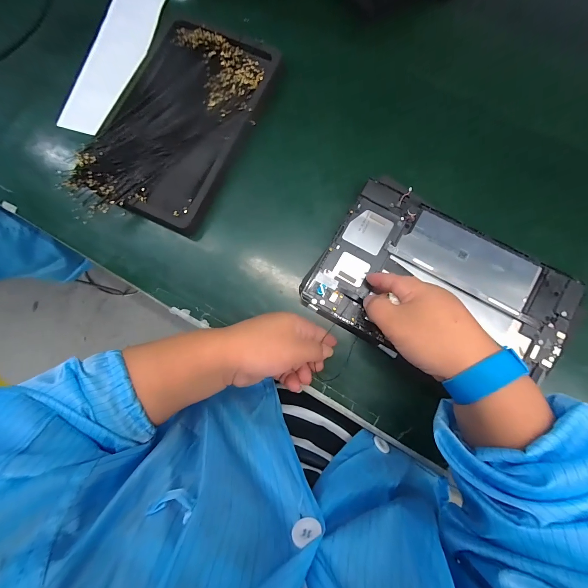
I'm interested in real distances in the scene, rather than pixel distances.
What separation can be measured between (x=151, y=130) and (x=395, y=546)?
44.7 centimetres

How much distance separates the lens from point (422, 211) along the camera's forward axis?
30.0 cm

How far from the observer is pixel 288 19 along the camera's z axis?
349 millimetres

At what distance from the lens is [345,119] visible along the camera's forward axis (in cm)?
33.4

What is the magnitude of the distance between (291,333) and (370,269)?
107 millimetres

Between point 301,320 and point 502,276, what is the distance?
0.680 ft

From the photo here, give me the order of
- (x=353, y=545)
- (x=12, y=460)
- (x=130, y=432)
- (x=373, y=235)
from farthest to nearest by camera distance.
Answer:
(x=373, y=235) > (x=130, y=432) > (x=353, y=545) > (x=12, y=460)

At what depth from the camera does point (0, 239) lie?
22.25 inches

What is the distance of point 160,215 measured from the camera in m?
0.322

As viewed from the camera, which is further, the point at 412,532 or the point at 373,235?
the point at 373,235

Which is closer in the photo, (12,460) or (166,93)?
(12,460)

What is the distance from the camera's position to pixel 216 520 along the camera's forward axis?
169 mm

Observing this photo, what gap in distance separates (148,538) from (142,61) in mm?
478

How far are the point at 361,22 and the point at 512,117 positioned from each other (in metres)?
0.219

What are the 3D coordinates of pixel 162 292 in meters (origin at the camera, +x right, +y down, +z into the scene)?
(-0.149, -0.001, 0.326)

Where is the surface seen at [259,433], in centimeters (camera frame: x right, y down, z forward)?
(-3.2, 13.0, 26.8)

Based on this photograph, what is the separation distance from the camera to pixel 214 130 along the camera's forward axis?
33.6 centimetres

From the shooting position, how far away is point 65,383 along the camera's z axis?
0.685ft

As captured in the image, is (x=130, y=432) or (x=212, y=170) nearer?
(x=130, y=432)

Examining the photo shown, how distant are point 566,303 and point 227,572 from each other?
35.4cm

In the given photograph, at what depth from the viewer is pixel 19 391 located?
7.62 inches

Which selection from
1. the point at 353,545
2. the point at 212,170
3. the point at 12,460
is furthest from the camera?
the point at 212,170

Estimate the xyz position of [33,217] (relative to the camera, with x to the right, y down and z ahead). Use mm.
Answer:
(-319, -94, 352)
